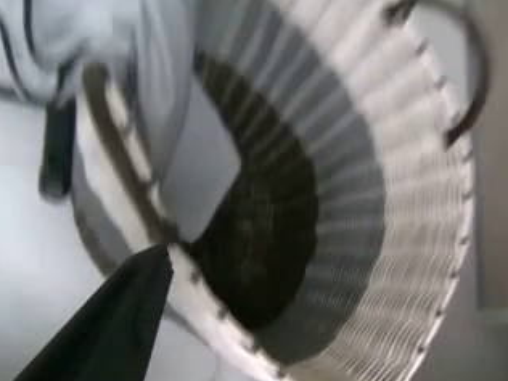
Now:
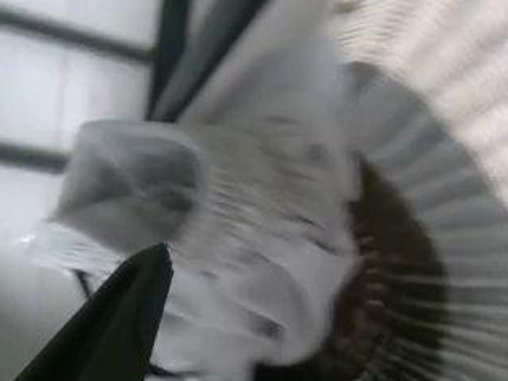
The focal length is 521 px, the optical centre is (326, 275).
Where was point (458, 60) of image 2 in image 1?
out of view
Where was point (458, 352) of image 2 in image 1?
[327, 222]
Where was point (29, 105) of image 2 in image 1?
out of view
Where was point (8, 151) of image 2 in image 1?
out of view
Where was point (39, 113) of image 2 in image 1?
out of view
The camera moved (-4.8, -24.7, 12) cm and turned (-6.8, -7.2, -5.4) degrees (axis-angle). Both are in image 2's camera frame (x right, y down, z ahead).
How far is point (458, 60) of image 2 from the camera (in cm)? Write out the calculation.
Match in image 1: out of view, so can't triangulate
Estimated depth: about 36.6 cm
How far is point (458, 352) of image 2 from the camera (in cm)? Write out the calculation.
Match in image 1: (327, 222)
Lens distortion: small
With the camera's turn undone = (327, 222) rotated by (6.8, 7.2, 5.4) degrees = (402, 161)
Parallax in y = 161 - 352 = -191 px
Pixels from centre = 161 - 275 = -114 px
Depth = (focal length * move down - pixels from centre * move ahead) / parallax = (521 * (-24.7) - (-114) * 12) / (-191) = (-12868.7 - (-1368)) / (-191) = -11500.7 / (-191) = 60.2 cm
